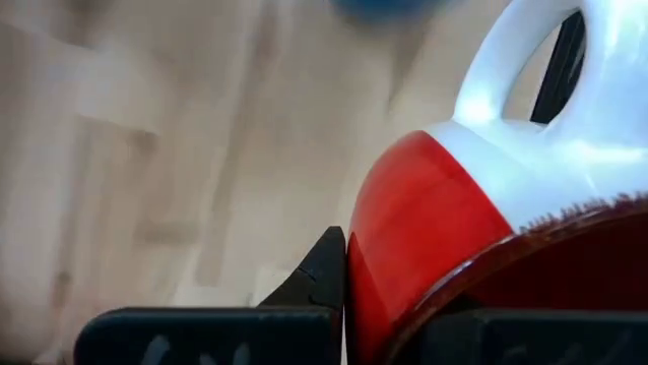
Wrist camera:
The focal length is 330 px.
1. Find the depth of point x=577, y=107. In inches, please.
2.6 inches from the camera.
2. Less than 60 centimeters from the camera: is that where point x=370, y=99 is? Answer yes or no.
yes
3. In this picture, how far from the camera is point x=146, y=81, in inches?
The depth is 8.3 inches.
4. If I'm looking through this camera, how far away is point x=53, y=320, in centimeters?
Its depth is about 21.6 centimeters.
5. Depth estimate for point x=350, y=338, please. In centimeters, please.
Close to 7.2 centimeters.
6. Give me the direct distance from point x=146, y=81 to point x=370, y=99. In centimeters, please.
That's roughly 15.0 centimeters.
